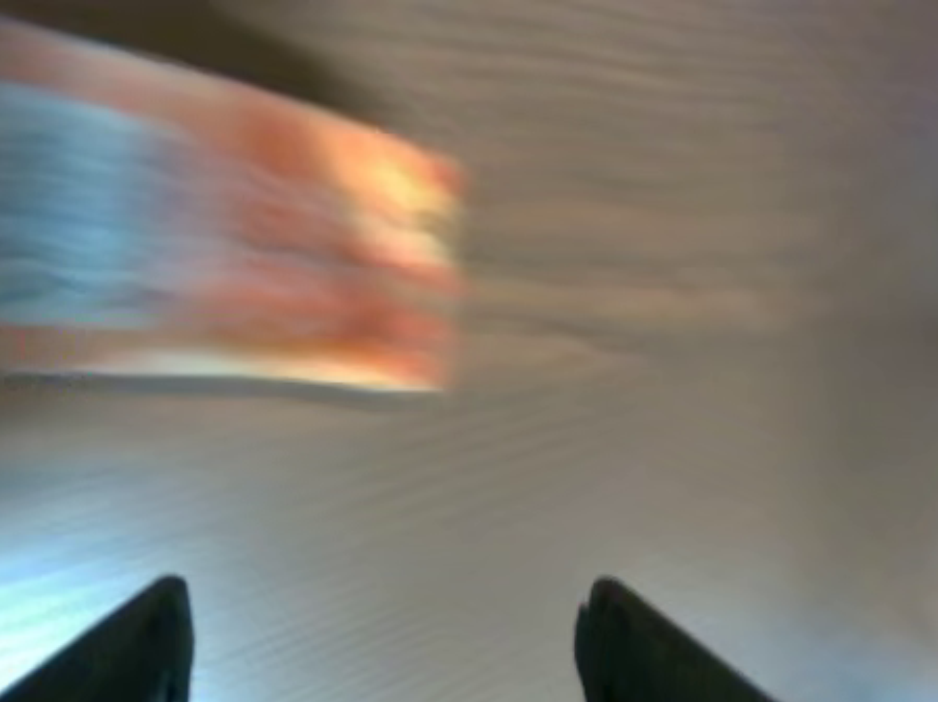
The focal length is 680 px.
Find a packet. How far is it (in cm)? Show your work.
Location: (182, 228)
Edge pixels: (185, 374), (196, 71)
Apparent size = sqrt((196 - 185)^2 + (374 - 71)^2) = 303 px
True size: about 6.2 cm
Depth = focal length * true size / apparent size = 680 * 6.2 / 303 = 13.9 cm
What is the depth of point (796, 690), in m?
0.311
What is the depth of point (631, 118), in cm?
20.7
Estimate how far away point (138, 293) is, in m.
0.136
